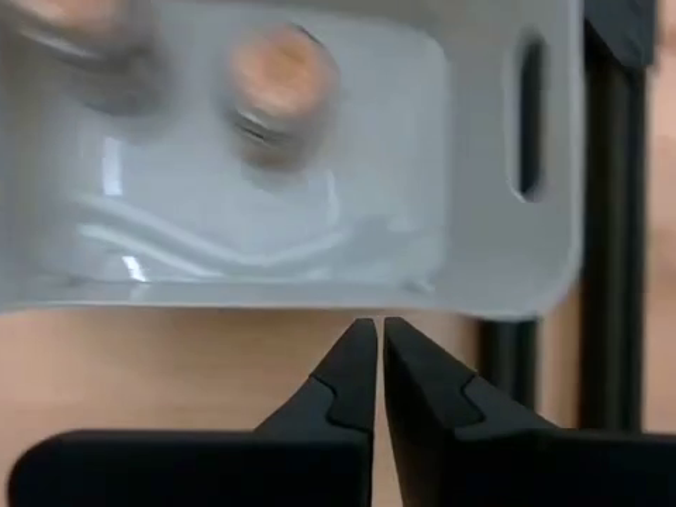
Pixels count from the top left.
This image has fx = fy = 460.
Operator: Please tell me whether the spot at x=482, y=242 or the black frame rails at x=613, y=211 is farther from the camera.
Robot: That would be the black frame rails at x=613, y=211.
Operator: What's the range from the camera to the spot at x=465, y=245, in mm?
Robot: I'd estimate 193 mm.
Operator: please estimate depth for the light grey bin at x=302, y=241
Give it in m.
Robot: Around 0.197 m.
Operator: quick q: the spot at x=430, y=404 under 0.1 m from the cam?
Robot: Yes
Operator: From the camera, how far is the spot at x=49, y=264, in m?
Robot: The depth is 0.180 m.
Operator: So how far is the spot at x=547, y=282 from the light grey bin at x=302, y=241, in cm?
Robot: Around 9.8 cm.
